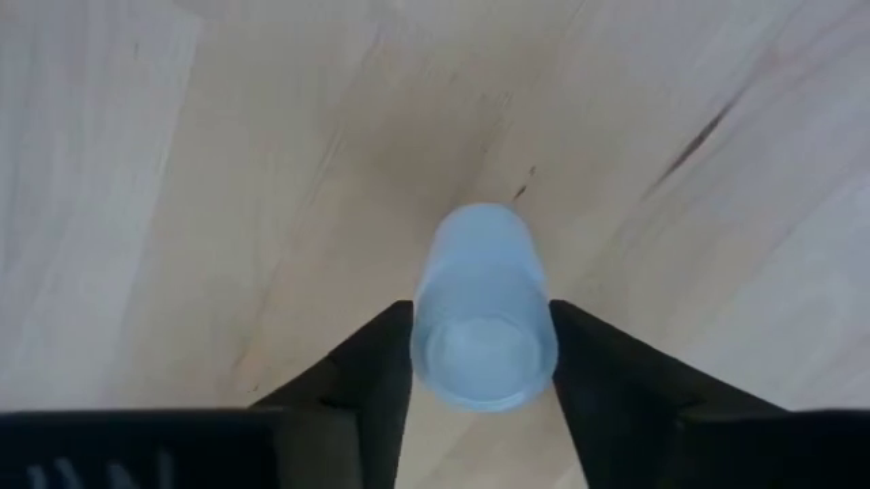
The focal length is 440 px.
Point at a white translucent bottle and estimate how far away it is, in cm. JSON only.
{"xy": [484, 351], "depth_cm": 8.8}
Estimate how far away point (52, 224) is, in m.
0.16
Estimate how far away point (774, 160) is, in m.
0.13
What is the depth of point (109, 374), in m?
0.19
